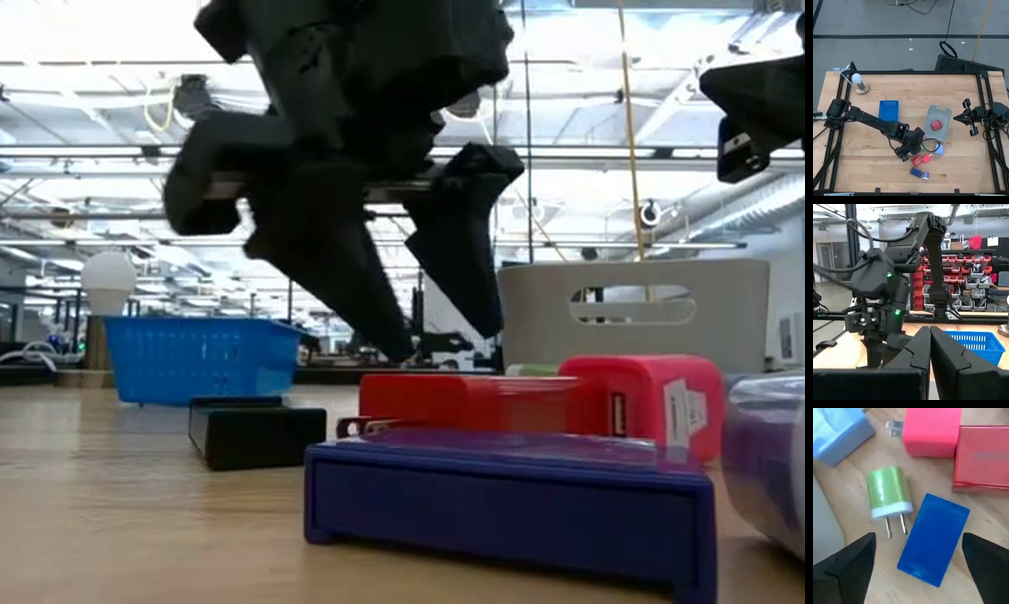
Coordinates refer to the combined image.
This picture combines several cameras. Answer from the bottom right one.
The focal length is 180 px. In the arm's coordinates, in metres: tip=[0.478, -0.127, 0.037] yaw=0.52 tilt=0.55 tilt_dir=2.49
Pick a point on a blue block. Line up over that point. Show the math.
Blue block: at (934, 539)
Where the gripper would land: (921, 537)
Error right in the picture: about 0.009 m
Error up in the picture: about -0.001 m
Picture right, in the arm's axes = (cos(yaw), sin(yaw)) = (cos(0.52), sin(0.52)) = (0.868, 0.497)
Picture up, in the arm's axes = (-sin(yaw), cos(yaw)) = (-0.497, 0.868)
Move = error right * picture right + error up * picture up = 0.009 * (0.868, 0.497) + (-0.001) * (-0.497, 0.868) = (0.008, 0.004) m
Target = tip + move = (0.478, -0.127) + (0.008, 0.004) = (0.486, -0.123) m
Distance to move = sqrt(0.008^2 + 0.004^2) = 0.009 m
Lined up before moving (within 0.02 m)? 0.009 < 0.02, so yes
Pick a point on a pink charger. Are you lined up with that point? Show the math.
Pink charger: at (931, 430)
Where the gripper would land: (921, 537)
Error right in the picture: about 0.010 m
Error up in the picture: about 0.072 m
Picture right, in the arm's axes = (cos(yaw), sin(yaw)) = (cos(0.52), sin(0.52)) = (0.868, 0.497)
Picture up, in the arm's axes = (-sin(yaw), cos(yaw)) = (-0.497, 0.868)
Move = error right * picture right + error up * picture up = 0.010 * (0.868, 0.497) + 0.072 * (-0.497, 0.868) = (-0.027, 0.067) m
Target = tip + move = (0.478, -0.127) + (-0.027, 0.067) = (0.451, -0.060) m
Distance to move = sqrt((-0.027)^2 + 0.067^2) = 0.072 m
Lined up (within 0.02 m)? 0.072 >= 0.02, so no
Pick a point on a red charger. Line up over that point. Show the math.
Red charger: at (999, 460)
Where the gripper would land: (921, 537)
Error right in the picture: about 0.052 m
Error up in the picture: about 0.049 m
Picture right, in the arm's axes = (cos(yaw), sin(yaw)) = (cos(0.52), sin(0.52)) = (0.868, 0.497)
Picture up, in the arm's axes = (-sin(yaw), cos(yaw)) = (-0.497, 0.868)
Move = error right * picture right + error up * picture up = 0.052 * (0.868, 0.497) + 0.049 * (-0.497, 0.868) = (0.021, 0.068) m
Target = tip + move = (0.478, -0.127) + (0.021, 0.068) = (0.499, -0.059) m
Distance to move = sqrt(0.021^2 + 0.068^2) = 0.071 m
Lined up before moving (within 0.02 m)? 0.071 >= 0.02, so no
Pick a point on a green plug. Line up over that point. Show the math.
Green plug: at (886, 490)
Where the gripper would land: (921, 537)
Error right in the picture: about -0.022 m
Error up in the picture: about 0.034 m
Picture right, in the arm's axes = (cos(yaw), sin(yaw)) = (cos(0.52), sin(0.52)) = (0.868, 0.497)
Picture up, in the arm's axes = (-sin(yaw), cos(yaw)) = (-0.497, 0.868)
Move = error right * picture right + error up * picture up = -0.022 * (0.868, 0.497) + 0.034 * (-0.497, 0.868) = (-0.036, 0.019) m
Target = tip + move = (0.478, -0.127) + (-0.036, 0.019) = (0.442, -0.108) m
Distance to move = sqrt((-0.036)^2 + 0.019^2) = 0.041 m
Lined up before moving (within 0.02 m)? 0.041 >= 0.02, so no
